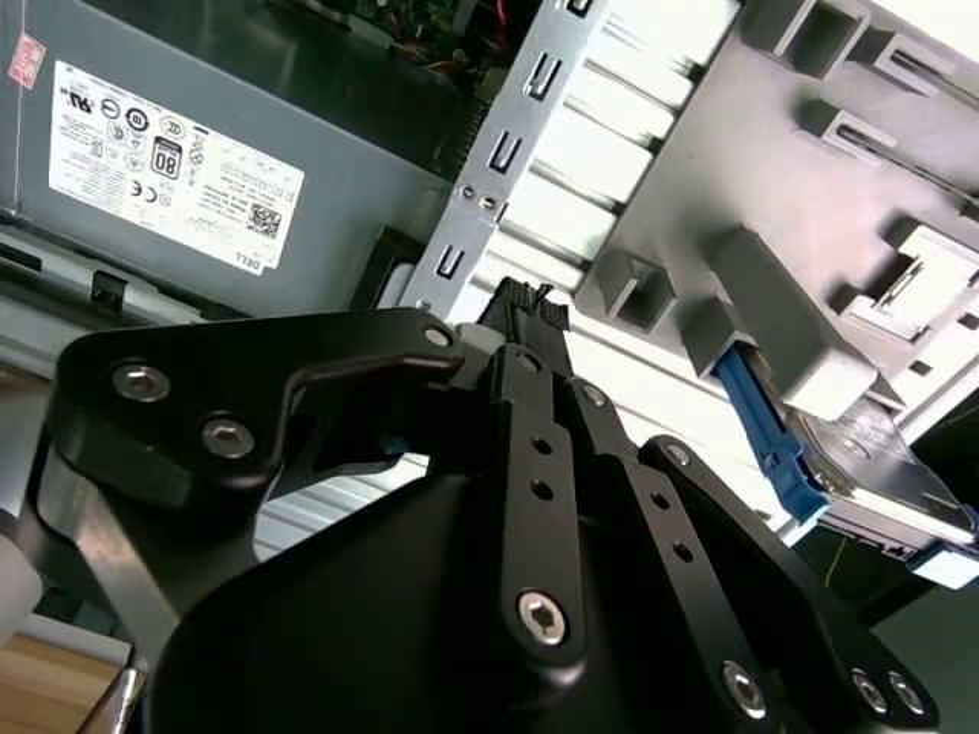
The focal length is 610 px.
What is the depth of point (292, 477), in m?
0.094
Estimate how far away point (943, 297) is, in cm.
34.8
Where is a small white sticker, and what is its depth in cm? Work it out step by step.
Pixel: (127, 156)
Endpoints: (52, 123), (289, 225)
Apparent size = √((289 - 52)² + (225 - 123)²) = 258 px
True size ≈ 7.8 cm
Distance = focal length · true size / apparent size = 610 · 7.8 / 258 = 18.4 cm
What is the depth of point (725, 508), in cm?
10.6
